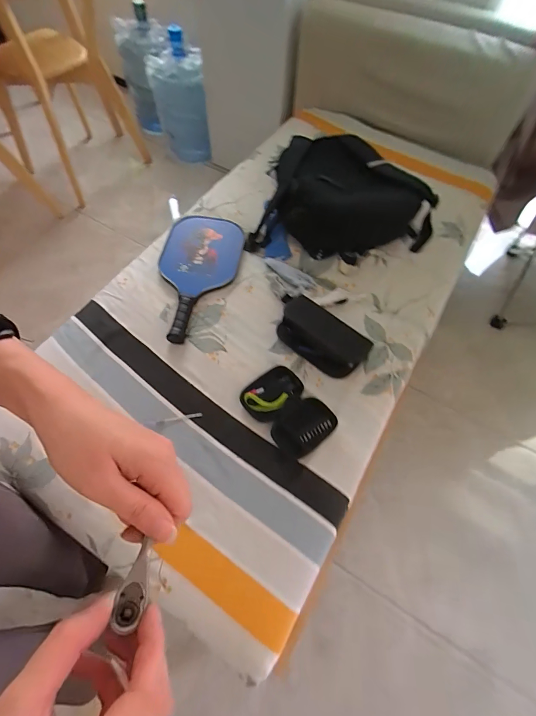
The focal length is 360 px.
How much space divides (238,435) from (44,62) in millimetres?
1725

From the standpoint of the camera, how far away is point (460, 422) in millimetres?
1169

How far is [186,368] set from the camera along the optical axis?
0.758 meters

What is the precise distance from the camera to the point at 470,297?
1.401 m

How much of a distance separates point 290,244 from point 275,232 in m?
0.054

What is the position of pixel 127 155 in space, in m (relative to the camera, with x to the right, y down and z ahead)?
(-0.674, -0.968, 1.705)

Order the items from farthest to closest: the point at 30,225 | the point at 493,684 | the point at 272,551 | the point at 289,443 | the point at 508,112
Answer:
the point at 30,225 > the point at 508,112 > the point at 493,684 > the point at 289,443 > the point at 272,551

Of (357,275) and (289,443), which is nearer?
(289,443)

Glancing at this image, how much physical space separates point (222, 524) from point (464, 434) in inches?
35.28

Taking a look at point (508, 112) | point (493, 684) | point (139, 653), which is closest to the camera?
point (139, 653)

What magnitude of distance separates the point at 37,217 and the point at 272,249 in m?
1.266

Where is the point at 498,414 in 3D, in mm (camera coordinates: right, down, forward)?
(775, 190, 1199)

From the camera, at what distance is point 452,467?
108.5 cm

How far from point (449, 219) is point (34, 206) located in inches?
66.24

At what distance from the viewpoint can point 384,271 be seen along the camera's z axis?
92.5 centimetres

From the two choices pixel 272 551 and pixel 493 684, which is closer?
pixel 272 551

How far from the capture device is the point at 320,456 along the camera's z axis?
67.6 cm

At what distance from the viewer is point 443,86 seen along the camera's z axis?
3.381ft

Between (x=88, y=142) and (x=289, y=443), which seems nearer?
(x=289, y=443)

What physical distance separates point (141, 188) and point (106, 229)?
1.012ft

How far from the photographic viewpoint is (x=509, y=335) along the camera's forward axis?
1299 millimetres

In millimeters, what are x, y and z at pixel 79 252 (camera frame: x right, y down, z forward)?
(-763, -426, 1445)

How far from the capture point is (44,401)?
0.730ft
